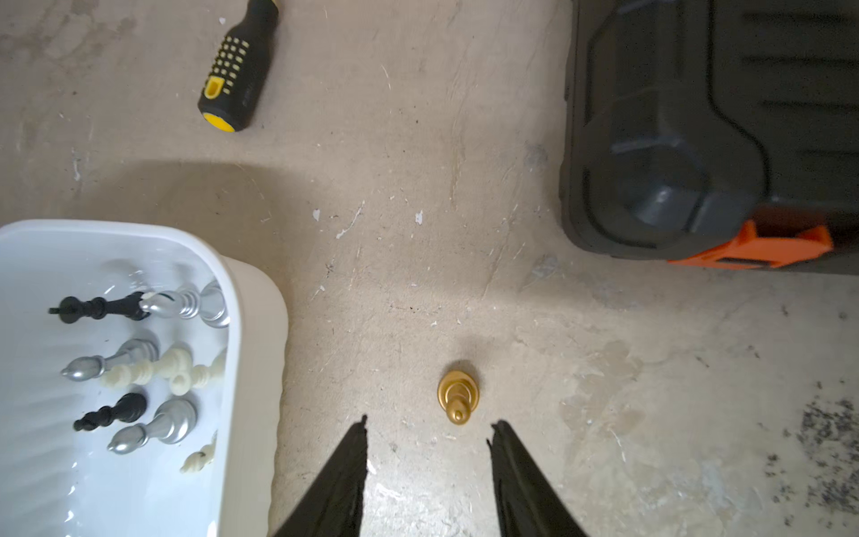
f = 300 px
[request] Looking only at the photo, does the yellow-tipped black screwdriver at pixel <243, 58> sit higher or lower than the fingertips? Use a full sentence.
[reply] The yellow-tipped black screwdriver at pixel <243, 58> is higher in the photo.
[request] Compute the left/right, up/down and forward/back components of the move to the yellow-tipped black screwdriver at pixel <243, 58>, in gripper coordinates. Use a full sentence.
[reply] It's 12.4 cm to the left, 11.4 cm up and 17.1 cm forward in the gripper's frame.
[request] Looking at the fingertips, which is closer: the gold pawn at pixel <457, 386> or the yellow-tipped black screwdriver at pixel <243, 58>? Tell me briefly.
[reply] The answer is the gold pawn.
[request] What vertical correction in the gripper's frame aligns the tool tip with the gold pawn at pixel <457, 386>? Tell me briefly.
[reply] You'd move 4.9 cm down.
